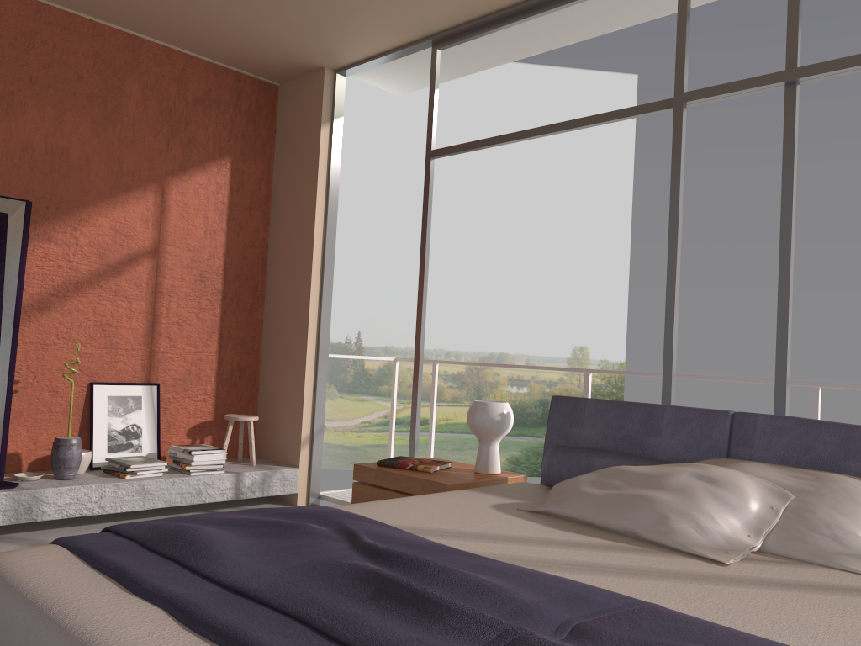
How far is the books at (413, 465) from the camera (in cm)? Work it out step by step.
Opposite edges: (376, 462), (450, 465)
True size ≈ 36.0 cm
Size in the image = √((450 - 376)² + (465 - 462)²) = 74 px
Focal length ≈ 750 px
Distance = focal length × true size / size in the image = 750 × 36.0 / 74 = 364.9 cm
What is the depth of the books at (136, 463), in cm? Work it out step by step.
Opposite edges: (110, 464), (166, 461)
True size ≈ 35.0 cm
Size in the image = √((166 - 110)² + (464 - 461)²) = 56 px
Distance = focal length × true size / size in the image = 750 × 35.0 / 56 = 468.8 cm
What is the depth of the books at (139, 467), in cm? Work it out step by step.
Opposite edges: (106, 467), (166, 466)
True size ≈ 37.0 cm
Size in the image = √((166 - 106)² + (467 - 466)²) = 60 px
Distance = focal length × true size / size in the image = 750 × 37.0 / 60 = 462.5 cm
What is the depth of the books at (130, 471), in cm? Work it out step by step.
Opposite edges: (101, 468), (167, 471)
True size ≈ 41.6 cm
Size in the image = √((167 - 101)² + (471 - 468)²) = 66 px
Distance = focal length × true size / size in the image = 750 × 41.6 / 66 = 472.7 cm
